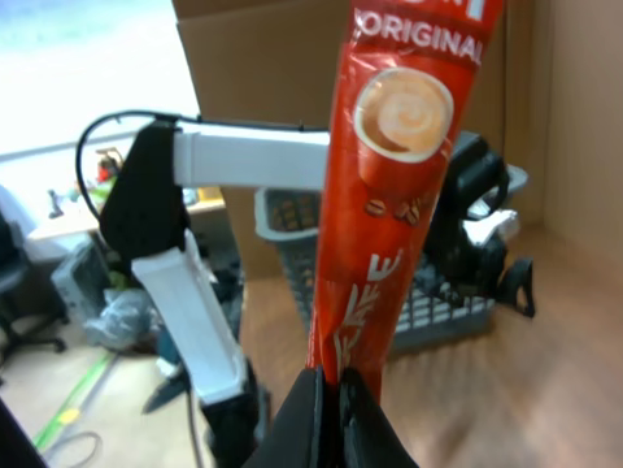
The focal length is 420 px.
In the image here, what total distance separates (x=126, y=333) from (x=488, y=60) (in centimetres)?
192.7

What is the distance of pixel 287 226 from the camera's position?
807 mm

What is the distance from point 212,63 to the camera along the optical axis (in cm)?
91.0

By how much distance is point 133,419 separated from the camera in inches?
67.77

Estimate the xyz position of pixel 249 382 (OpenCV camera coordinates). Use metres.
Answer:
(-0.074, 0.180, 0.512)

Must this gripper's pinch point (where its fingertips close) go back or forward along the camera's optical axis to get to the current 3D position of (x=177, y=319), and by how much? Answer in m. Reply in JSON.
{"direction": "forward", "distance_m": 0.337}

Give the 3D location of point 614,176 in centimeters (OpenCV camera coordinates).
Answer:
(59.6, -11.4, 79.0)

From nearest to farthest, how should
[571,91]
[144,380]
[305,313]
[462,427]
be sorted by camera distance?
[462,427], [305,313], [571,91], [144,380]

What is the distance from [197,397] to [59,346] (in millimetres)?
2211

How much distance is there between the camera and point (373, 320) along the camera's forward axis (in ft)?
0.298

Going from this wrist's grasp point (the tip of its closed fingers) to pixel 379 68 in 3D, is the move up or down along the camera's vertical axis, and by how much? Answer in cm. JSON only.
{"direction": "up", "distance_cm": 6.4}

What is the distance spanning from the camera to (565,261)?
2.921 ft

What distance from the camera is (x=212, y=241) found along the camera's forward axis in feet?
7.431

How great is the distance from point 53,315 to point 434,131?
9.544ft

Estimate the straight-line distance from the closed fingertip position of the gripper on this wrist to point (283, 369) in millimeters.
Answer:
699

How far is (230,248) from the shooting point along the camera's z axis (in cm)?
229.7

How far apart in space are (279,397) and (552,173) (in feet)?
2.645

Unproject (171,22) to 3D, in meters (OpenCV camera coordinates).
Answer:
(-0.714, -1.086, 2.186)

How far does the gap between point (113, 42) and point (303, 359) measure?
211.8 cm

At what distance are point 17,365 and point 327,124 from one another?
2183 mm

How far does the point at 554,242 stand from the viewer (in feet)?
3.178

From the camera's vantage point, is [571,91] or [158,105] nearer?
[571,91]

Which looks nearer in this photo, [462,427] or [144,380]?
[462,427]

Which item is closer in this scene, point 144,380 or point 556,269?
point 556,269

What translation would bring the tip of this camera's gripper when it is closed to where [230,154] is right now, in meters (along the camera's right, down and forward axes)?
(-0.077, -0.107, 0.290)

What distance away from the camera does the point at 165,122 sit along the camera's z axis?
1.238 ft

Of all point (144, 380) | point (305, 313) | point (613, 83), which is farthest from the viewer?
point (144, 380)
